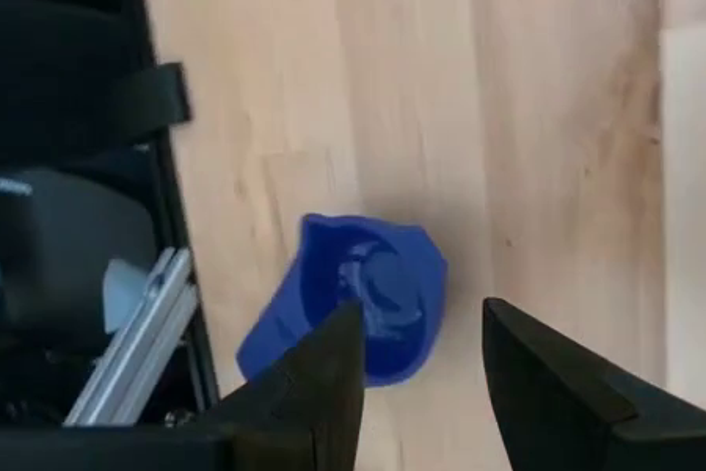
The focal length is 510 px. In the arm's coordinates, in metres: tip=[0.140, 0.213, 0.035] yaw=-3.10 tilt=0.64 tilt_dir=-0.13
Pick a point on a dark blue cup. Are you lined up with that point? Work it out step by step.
Dark blue cup: at (369, 259)
Where the gripper would land, going straight down: (507, 266)
Error right in the image: about -0.039 m
Error up in the image: about -0.002 m
Image right, in the arm's axes = (cos(yaw), sin(yaw)) = (cos(-3.10), sin(-3.10)) = (-0.999, -0.042)
Image up, in the arm's axes = (-sin(yaw), cos(yaw)) = (0.042, -0.999)
Move = error right * image right + error up * image up = -0.039 * (-0.999, -0.042) + (-0.002) * (0.042, -0.999) = (0.039, 0.004) m
New position = tip + move = (0.140, 0.213) + (0.039, 0.004) = (0.179, 0.217) m
Distance to move = sqrt(0.039^2 + 0.004^2) = 0.039 m
Lined up (within 0.02 m)? 0.039 >= 0.02, so no
